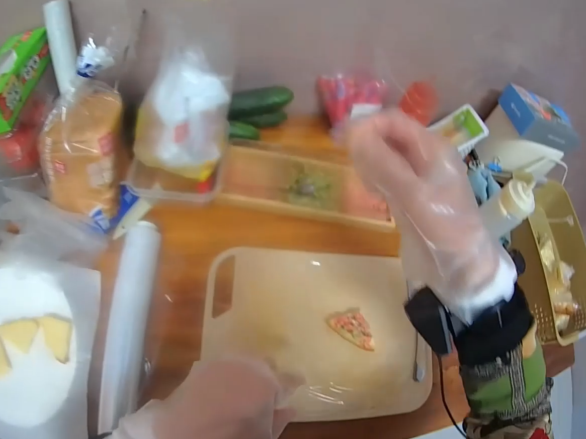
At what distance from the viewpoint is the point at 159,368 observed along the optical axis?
0.325m

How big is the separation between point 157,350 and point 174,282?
0.312 feet

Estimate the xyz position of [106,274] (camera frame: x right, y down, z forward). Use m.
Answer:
(-0.268, 0.078, 0.384)

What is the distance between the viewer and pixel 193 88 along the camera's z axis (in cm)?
32.2

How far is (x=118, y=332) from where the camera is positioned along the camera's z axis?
31.4 cm

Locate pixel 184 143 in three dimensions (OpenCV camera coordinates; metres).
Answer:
(-0.134, -0.097, 0.365)

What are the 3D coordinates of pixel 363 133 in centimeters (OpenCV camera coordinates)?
(4.8, -5.9, 20.2)

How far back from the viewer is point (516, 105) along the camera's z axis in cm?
45.8

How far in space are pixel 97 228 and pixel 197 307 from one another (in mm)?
188

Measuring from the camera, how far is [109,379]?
0.287m

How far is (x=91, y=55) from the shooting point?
0.934 feet

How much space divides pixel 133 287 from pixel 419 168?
34.4 centimetres

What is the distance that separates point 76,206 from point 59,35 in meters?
0.271

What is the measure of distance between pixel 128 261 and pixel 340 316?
0.291m

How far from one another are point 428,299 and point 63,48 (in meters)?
0.553

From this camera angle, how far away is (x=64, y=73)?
33.2 centimetres

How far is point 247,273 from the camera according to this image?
0.423m

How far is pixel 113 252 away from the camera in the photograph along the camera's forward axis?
398 millimetres
